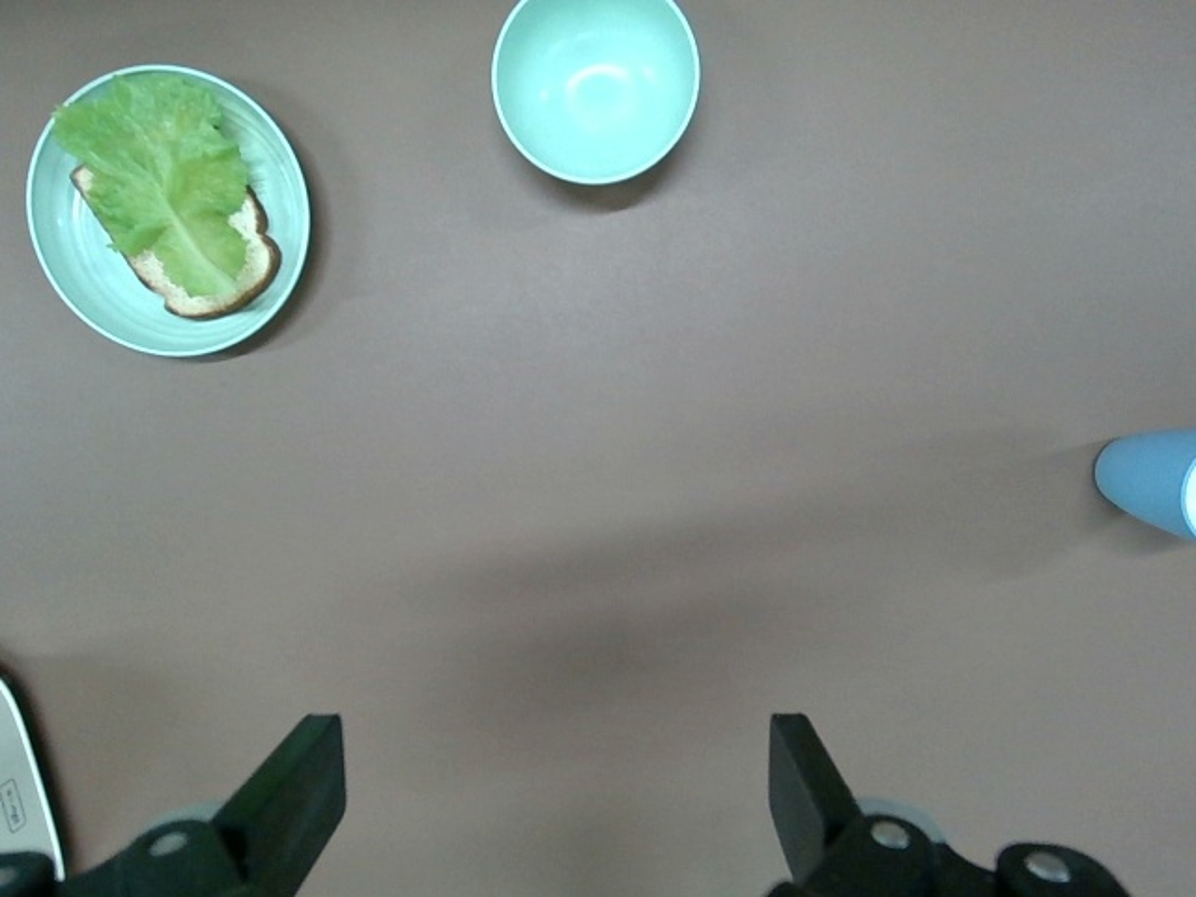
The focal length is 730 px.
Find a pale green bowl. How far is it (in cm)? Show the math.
Position in the image: (595, 79)
Edge pixels: (494, 92), (697, 92)
Size in the image = 697 - 494 = 203 px
True size ~ 13.3 cm
Distance from the camera = focal length * true size / size in the image = 730 * 13.3 / 203 = 47.8 cm
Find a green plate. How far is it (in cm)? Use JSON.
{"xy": [94, 279], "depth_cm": 52.0}
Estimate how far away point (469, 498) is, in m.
0.547
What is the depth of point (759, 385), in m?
0.534
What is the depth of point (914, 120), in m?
0.508
